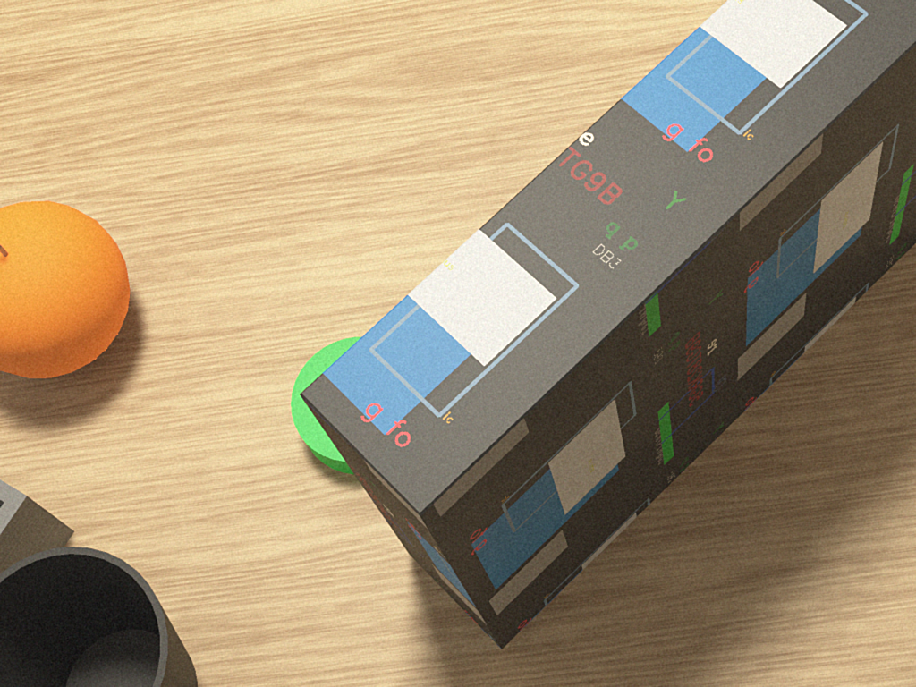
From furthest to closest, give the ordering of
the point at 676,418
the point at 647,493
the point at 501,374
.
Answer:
the point at 647,493
the point at 676,418
the point at 501,374

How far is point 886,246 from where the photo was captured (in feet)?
2.310

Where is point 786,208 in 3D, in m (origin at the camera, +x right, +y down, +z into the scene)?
(0.116, -0.047, 0.569)

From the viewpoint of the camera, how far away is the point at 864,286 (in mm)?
724

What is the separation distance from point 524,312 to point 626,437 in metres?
0.105

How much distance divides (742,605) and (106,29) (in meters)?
0.448

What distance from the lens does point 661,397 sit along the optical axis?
2.013 ft

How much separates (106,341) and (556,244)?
0.289 m

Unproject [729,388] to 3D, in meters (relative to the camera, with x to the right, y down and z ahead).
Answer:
(0.114, 0.019, 0.675)

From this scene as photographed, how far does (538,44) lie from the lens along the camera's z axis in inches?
31.93

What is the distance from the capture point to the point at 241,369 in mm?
767

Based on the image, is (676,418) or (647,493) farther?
(647,493)

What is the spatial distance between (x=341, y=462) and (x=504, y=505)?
6.73 inches

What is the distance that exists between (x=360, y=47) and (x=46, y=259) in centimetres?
20.5

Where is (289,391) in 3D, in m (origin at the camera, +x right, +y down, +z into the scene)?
(-0.079, 0.023, 0.759)

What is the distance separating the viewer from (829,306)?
703 millimetres

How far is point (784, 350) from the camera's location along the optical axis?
697 mm

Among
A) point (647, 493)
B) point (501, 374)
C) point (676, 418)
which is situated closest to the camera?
point (501, 374)

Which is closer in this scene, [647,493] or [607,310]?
[607,310]

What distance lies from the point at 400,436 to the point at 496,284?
6.1 cm

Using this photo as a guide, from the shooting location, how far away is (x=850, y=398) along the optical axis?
0.715m

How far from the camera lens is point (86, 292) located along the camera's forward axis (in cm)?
72.7
